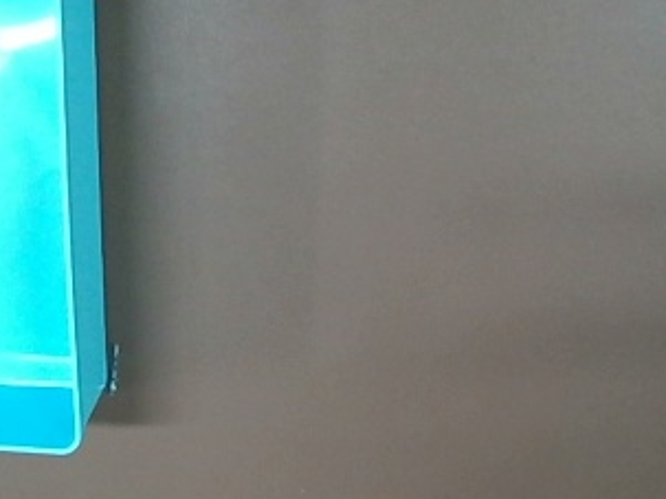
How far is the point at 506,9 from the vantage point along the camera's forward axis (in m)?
0.61

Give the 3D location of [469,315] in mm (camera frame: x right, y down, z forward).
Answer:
(103, 51, 647)

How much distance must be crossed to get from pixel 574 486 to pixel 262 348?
0.28m

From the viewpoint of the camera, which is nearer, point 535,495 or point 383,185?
point 383,185

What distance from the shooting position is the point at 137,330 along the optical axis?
654mm

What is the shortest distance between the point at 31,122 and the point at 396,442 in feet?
1.20

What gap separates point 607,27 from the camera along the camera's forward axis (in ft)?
1.99

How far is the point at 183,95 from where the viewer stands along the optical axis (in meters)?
0.62

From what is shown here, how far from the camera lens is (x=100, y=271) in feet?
2.08

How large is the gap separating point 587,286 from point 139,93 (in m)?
0.36

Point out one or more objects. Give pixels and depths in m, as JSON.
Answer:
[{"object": "teal bin", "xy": [78, 205], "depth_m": 0.572}]

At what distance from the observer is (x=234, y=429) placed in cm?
66.8

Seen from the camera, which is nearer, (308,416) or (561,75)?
(561,75)

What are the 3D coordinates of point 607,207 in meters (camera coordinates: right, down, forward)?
(0.200, -0.029, 0.630)

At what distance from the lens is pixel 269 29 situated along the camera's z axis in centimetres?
61.1

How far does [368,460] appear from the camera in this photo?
0.67m

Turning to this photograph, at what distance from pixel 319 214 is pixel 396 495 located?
237 millimetres
